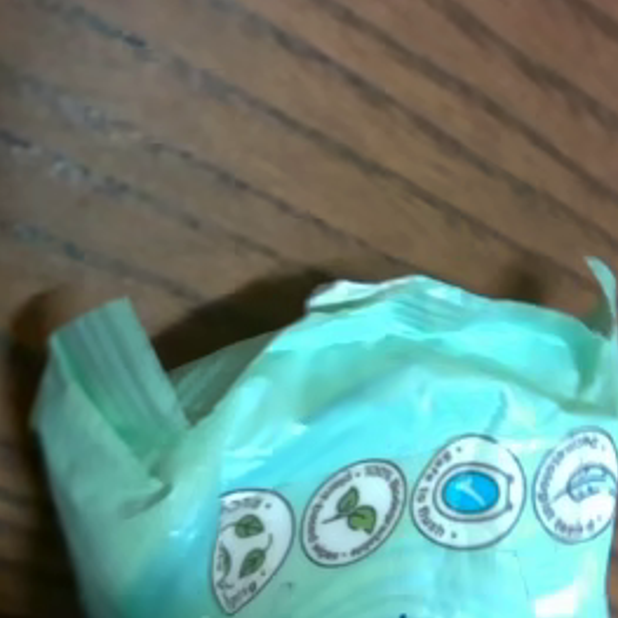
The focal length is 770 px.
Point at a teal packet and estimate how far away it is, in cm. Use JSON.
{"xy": [337, 489], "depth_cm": 8.2}
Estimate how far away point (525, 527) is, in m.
0.088
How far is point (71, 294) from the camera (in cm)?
8.5
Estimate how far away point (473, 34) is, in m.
0.099
